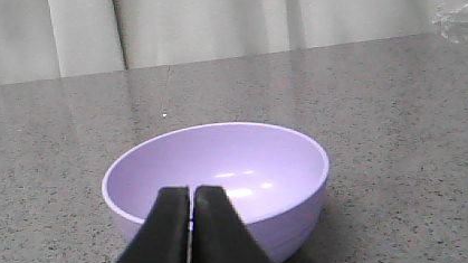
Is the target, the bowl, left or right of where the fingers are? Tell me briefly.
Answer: The bowl? right.
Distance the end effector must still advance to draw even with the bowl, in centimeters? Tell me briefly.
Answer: The bowl: 22.4 cm.
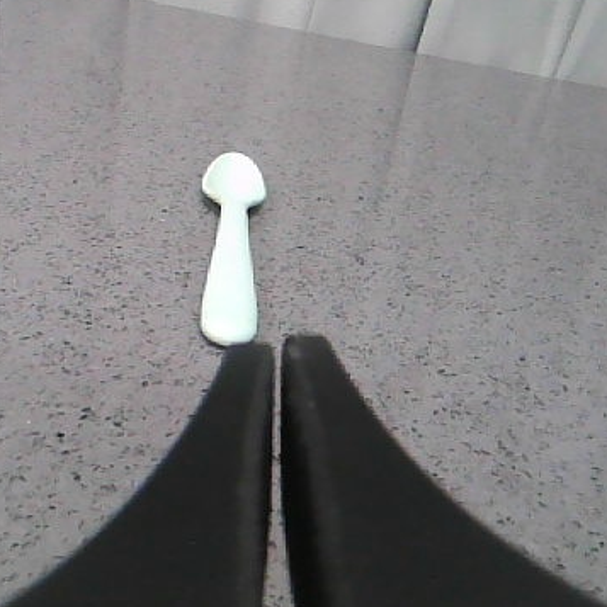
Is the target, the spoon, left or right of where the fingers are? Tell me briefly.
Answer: The spoon? left.
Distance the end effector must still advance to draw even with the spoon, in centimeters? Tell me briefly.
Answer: The spoon: 29.0 cm.
